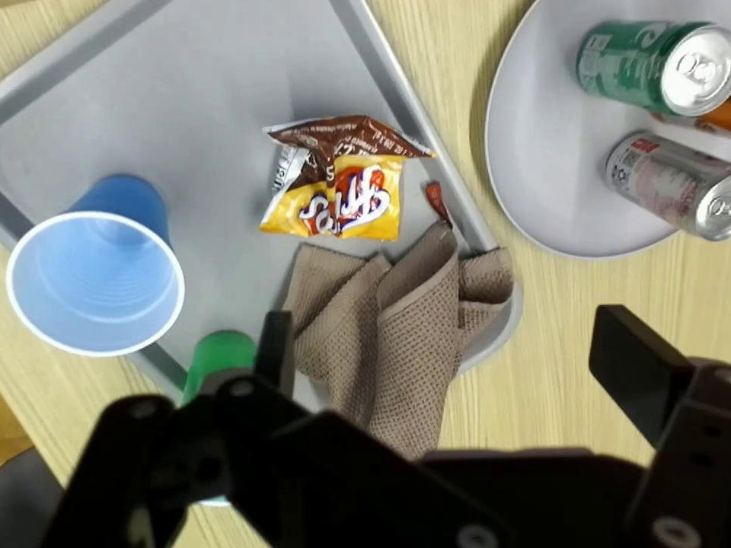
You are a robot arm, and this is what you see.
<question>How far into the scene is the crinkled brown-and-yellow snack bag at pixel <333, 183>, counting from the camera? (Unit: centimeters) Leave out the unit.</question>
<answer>37.5</answer>
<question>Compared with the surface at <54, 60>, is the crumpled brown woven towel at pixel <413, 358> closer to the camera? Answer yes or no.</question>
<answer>no</answer>
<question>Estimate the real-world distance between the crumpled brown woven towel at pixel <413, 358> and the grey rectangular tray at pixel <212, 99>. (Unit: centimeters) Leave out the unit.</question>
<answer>24.1</answer>
